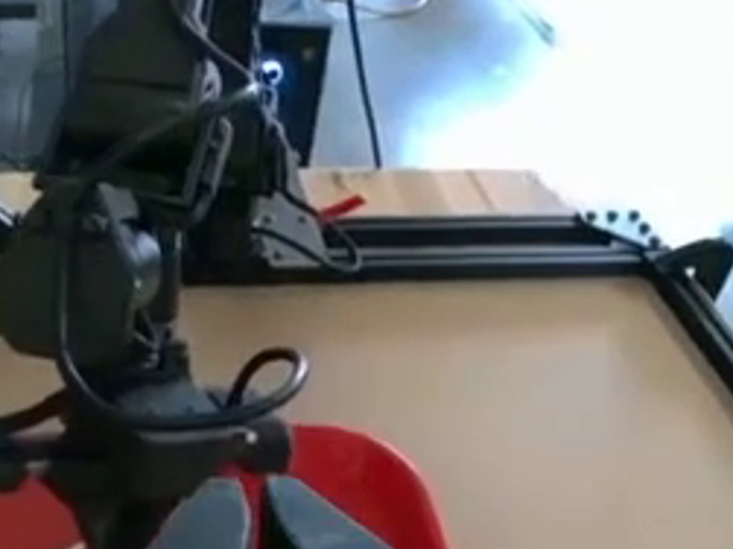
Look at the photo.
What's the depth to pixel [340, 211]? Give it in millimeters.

I'd estimate 895 millimeters.

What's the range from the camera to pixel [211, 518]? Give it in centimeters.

About 9.1 centimeters from the camera.

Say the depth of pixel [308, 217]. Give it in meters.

Depth: 0.822 meters.

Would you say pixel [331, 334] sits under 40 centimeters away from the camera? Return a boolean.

False

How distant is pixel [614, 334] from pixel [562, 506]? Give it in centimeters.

That's roughly 21.3 centimeters.

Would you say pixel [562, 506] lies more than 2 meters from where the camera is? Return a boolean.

False

